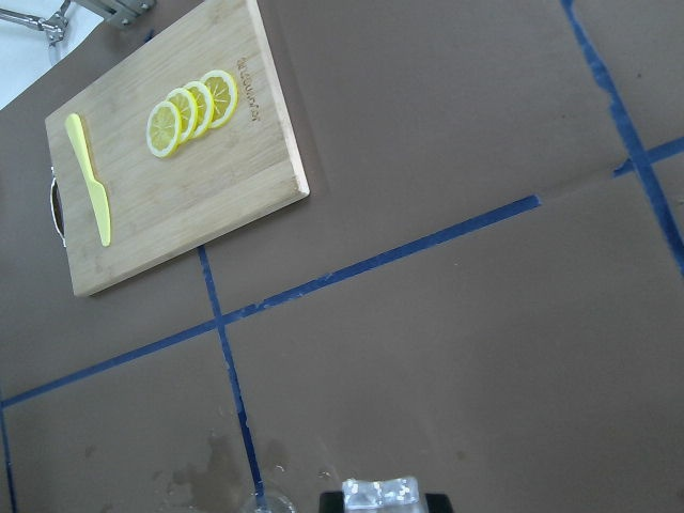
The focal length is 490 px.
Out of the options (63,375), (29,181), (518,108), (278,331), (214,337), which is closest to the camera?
(518,108)

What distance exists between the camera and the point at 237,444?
0.484 meters

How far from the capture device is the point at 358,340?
43.3 cm

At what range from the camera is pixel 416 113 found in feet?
1.387

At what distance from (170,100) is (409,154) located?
26.5cm

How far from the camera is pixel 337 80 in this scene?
0.459 m

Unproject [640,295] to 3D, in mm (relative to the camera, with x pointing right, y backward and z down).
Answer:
(206, -342, 28)

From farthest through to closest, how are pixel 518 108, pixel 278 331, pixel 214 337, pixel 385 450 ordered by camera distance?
1. pixel 214 337
2. pixel 278 331
3. pixel 385 450
4. pixel 518 108

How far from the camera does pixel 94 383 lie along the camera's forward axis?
1.911 feet

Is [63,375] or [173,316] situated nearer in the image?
[173,316]

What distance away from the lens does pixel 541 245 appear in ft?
1.223

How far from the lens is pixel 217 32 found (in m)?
0.506

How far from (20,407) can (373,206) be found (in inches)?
21.71

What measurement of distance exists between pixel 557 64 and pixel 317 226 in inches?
9.27

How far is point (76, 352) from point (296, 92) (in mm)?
411

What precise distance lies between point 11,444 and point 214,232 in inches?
17.36

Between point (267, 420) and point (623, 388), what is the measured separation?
302mm

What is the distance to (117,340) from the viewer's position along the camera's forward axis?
57.0 centimetres

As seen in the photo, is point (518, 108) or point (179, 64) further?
point (179, 64)

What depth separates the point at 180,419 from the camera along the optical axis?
1.703 ft

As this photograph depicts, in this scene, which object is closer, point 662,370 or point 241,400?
point 662,370

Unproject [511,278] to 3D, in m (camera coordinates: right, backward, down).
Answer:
(0.129, -0.381, 0.018)

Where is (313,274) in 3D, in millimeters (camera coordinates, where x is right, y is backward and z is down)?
(-27, -457, 18)
